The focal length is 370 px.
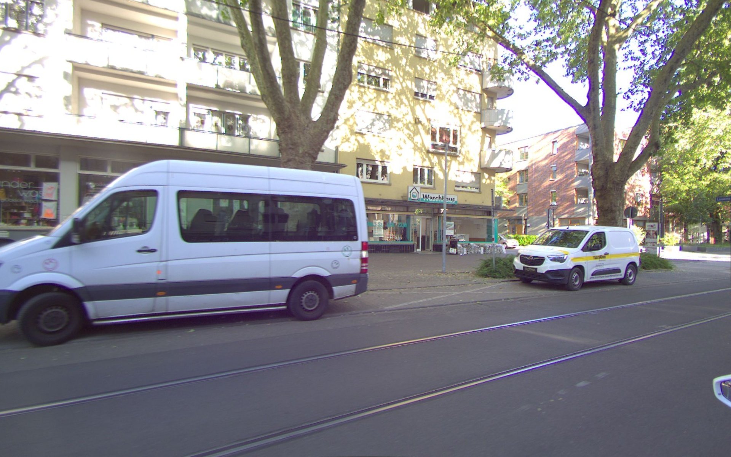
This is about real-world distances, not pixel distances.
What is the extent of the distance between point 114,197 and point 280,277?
2.64m

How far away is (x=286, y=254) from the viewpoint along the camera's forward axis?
640cm

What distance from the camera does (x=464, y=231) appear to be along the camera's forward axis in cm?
2684

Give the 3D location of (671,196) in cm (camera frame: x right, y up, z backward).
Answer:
(3660, 400, -4521)

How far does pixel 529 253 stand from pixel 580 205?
124ft

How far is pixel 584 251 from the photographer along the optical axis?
10.8 metres

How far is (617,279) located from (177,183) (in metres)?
12.9

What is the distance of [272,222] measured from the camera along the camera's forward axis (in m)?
6.27

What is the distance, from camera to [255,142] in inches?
739

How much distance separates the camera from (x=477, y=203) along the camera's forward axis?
87.2 ft

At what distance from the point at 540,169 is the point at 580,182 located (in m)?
5.72

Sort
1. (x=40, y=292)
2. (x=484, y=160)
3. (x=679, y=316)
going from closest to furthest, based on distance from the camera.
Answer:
1. (x=40, y=292)
2. (x=679, y=316)
3. (x=484, y=160)

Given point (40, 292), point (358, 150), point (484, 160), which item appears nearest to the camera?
point (40, 292)

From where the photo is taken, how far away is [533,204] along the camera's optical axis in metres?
48.4

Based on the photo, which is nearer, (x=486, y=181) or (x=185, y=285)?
(x=185, y=285)

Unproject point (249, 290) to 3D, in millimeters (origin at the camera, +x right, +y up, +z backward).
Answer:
(-1952, -941, -6160)

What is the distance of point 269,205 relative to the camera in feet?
21.4

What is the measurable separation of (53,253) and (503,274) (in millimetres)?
11644

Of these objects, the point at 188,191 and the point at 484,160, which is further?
the point at 484,160

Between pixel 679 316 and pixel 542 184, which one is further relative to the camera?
pixel 542 184

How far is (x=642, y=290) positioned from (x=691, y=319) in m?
3.74

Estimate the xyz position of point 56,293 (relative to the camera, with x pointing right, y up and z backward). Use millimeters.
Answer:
(-4189, -800, -5040)

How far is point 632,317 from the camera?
6699mm
